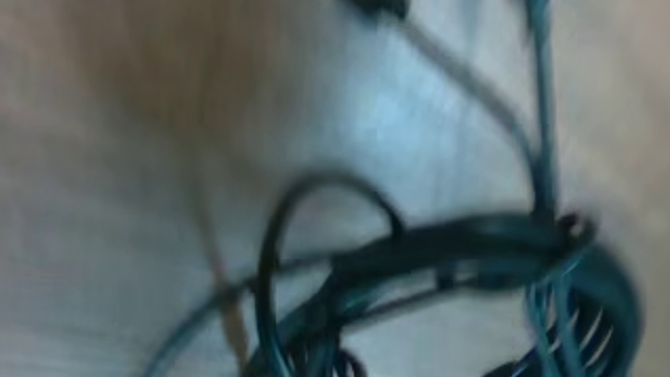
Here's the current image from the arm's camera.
> Tell me the distance from the camera to point (268,108). Round it. Say it as you would aloud.
twenty-one centimetres
> Depth reading at point (546,245)? Round it. Say it as you would aloud.
sixteen centimetres
> Given point (367,344) and point (367,13), return the one farther from the camera.
point (367,344)
> Estimate how far from the lens point (30,352) is. Round it. Say it as you would aloud.
twenty-one centimetres
> Point (580,108) is how far from the camera? Round it. Say it as you would aloud.
twenty-nine centimetres
> Can you tell how far point (36,169) is from the camera? Round it. Say it as you would aloud.
eighteen centimetres
